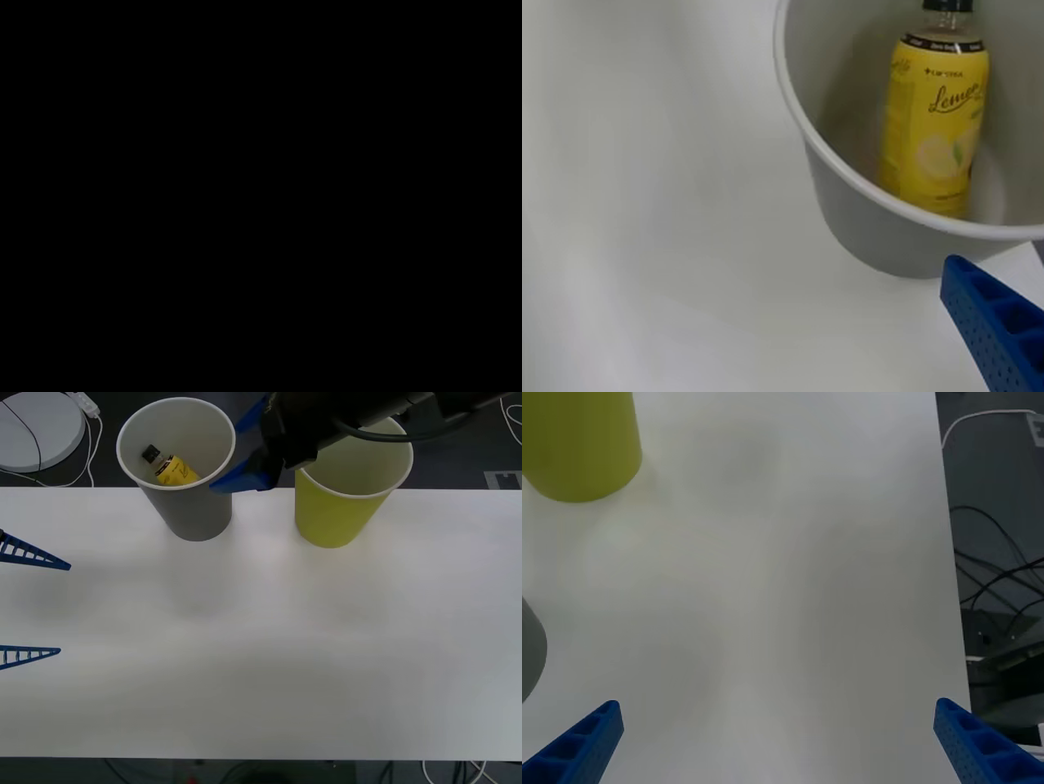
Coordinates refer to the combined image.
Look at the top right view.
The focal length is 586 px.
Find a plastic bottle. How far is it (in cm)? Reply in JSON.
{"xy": [936, 113], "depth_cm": 37.8}
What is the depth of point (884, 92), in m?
0.507
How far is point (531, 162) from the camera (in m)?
0.551
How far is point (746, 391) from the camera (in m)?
0.442
